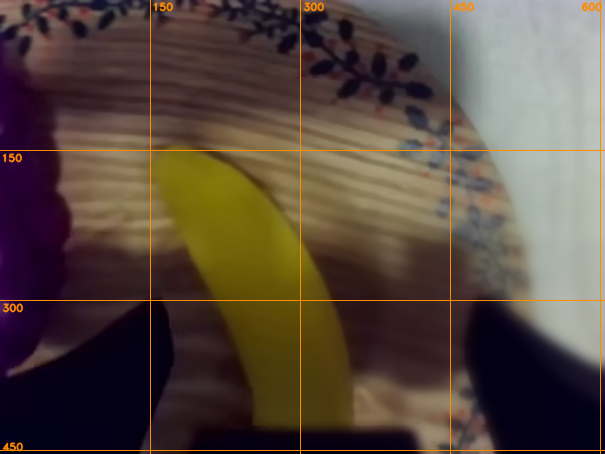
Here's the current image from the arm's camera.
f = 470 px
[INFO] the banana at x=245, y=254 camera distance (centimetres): 13
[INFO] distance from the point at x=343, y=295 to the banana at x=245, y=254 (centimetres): 4
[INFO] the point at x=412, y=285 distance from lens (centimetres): 15
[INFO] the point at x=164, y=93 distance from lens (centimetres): 14
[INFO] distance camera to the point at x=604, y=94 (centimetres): 16
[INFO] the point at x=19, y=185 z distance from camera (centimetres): 12
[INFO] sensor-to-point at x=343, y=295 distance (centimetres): 16
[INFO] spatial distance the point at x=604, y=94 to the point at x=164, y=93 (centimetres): 17
